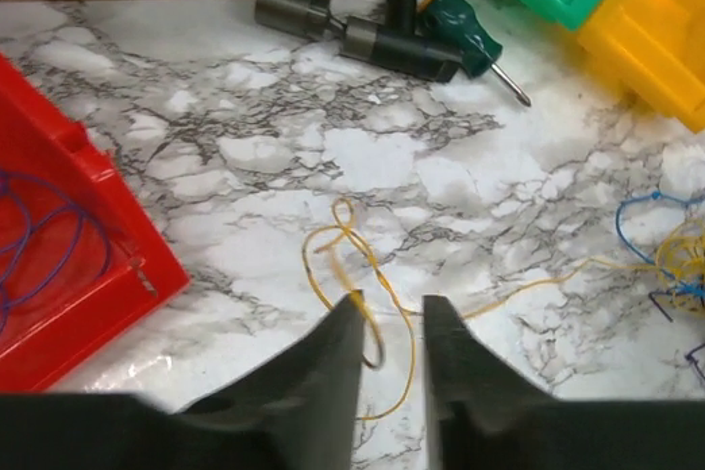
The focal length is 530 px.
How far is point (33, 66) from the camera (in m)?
0.264
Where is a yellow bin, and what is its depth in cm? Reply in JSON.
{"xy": [684, 27], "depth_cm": 46.6}
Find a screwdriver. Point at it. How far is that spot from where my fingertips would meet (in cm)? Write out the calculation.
Where the fingertips would meet: pixel (396, 309), depth ≈ 14.9 cm
Screwdriver: pixel (447, 19), depth ≈ 33.5 cm
Forward = object depth − fingertip depth = 33.5 − 14.9 = 18.6 cm
Right of the fingertips ≈ 2.4 cm
Down from the fingertips ≈ -16.1 cm
Straight-line distance = √(forward² + right² + down²) = √(18.6² + 2.4² + (-16.1)²) = 24.7 cm
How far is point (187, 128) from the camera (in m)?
0.284
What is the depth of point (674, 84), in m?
0.369
